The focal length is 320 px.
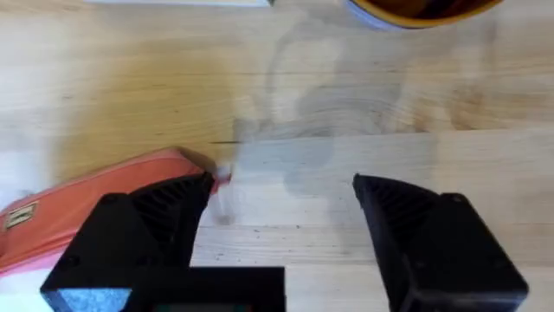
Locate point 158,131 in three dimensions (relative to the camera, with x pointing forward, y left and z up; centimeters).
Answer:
(33.0, 12.7, 2.1)

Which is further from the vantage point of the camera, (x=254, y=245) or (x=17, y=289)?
(x=17, y=289)

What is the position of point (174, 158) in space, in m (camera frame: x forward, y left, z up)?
(0.303, 0.102, -0.006)

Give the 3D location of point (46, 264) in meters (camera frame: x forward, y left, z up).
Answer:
(0.277, 0.206, -0.099)

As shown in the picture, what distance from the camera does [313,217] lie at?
33.1cm

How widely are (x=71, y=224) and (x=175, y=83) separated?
0.518 feet

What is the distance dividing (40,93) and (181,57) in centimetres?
16.5

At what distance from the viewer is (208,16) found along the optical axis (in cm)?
29.4

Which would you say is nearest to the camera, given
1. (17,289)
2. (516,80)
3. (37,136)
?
(516,80)

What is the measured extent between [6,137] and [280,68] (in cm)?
32.1

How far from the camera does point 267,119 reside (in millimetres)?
311

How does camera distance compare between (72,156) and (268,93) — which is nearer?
(268,93)

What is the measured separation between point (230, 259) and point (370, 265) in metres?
0.15

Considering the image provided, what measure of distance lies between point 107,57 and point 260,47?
0.513 feet

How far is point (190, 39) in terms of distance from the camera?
30.1 cm

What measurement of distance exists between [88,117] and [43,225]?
115 mm

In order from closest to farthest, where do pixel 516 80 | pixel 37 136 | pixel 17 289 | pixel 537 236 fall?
1. pixel 516 80
2. pixel 537 236
3. pixel 37 136
4. pixel 17 289

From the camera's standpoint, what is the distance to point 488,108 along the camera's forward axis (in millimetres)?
286

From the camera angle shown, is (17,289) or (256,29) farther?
(17,289)

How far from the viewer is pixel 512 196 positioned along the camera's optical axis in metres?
0.30

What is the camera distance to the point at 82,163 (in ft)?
1.15

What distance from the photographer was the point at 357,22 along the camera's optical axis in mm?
278

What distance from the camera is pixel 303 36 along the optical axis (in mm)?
288
